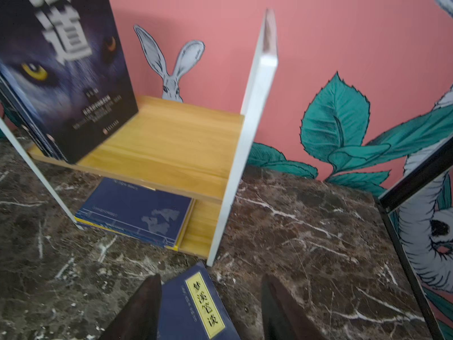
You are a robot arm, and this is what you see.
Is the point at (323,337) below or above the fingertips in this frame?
below

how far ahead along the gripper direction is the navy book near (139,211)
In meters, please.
0.232

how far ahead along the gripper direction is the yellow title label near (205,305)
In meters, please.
0.142

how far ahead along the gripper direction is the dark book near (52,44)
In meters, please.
0.180

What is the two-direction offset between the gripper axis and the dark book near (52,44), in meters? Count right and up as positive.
(-0.163, 0.113)

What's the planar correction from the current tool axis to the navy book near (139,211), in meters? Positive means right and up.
(-0.128, -0.130)

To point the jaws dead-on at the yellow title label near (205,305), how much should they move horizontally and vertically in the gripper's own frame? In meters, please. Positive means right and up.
(-0.004, -0.251)

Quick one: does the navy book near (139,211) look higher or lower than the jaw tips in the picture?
higher

